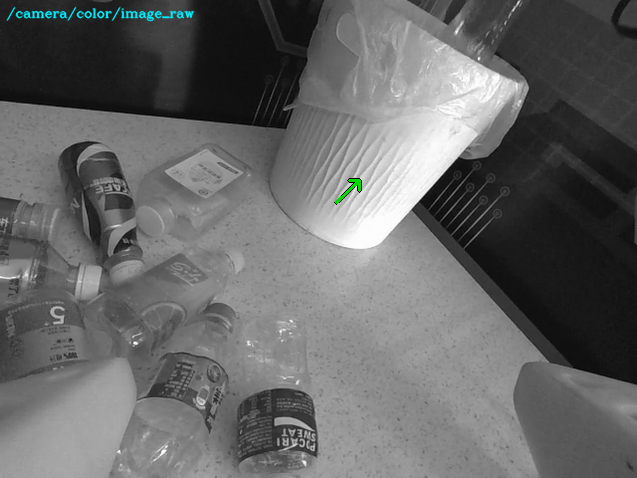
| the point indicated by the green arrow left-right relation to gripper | right |
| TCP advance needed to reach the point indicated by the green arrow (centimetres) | 40.9 |
